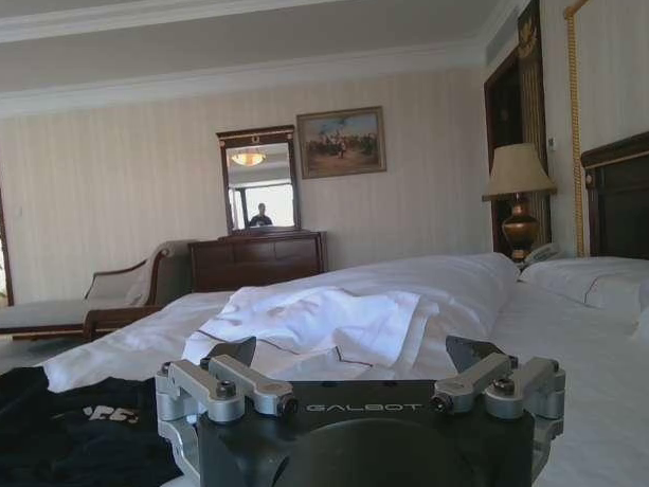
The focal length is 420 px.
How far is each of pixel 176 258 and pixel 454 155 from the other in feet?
8.647

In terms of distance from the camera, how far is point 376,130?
12.675ft

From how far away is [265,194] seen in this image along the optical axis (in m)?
3.952

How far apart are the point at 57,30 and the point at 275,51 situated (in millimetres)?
1629

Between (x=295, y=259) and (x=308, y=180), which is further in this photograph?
(x=308, y=180)

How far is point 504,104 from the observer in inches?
139.00

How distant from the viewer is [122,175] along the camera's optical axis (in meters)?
4.094

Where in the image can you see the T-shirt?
(74,429)

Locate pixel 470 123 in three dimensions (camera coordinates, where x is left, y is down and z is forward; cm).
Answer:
(-133.1, -109.5, 379.3)

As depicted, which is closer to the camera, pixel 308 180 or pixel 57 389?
pixel 57 389

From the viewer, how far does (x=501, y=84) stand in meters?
3.404

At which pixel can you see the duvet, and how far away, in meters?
(327, 324), 0.671 meters

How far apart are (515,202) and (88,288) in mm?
3957

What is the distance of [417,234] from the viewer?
152.68 inches

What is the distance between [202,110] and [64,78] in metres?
1.255

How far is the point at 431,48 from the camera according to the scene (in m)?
3.762

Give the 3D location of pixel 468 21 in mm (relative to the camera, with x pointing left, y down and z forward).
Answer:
(-1168, -1799, 3374)

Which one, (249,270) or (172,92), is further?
(172,92)

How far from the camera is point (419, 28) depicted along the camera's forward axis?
3431 millimetres
